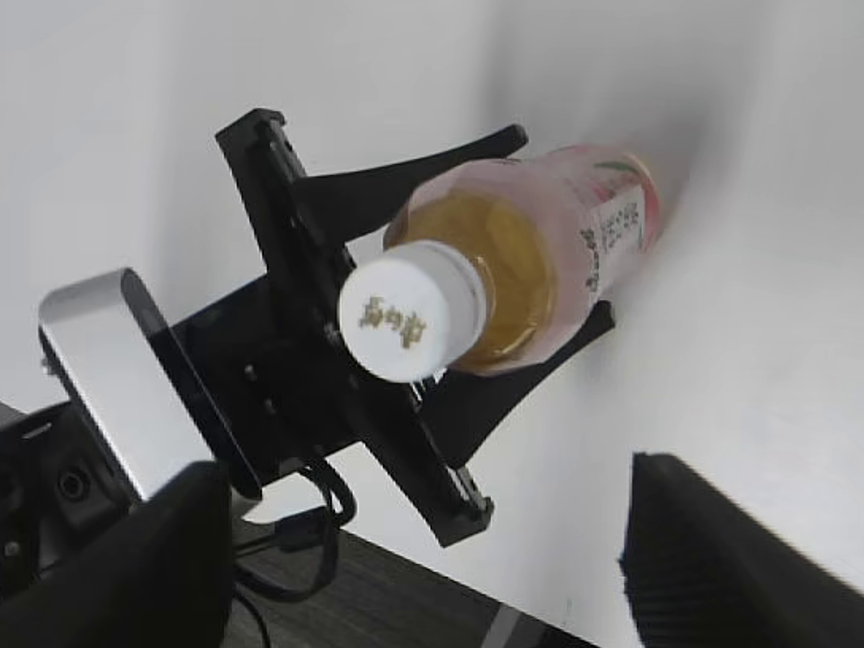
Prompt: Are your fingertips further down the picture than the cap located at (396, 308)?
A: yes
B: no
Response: A

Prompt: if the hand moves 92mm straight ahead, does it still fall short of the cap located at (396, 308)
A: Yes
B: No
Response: B

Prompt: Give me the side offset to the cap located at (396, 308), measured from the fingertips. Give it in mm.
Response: left by 6mm

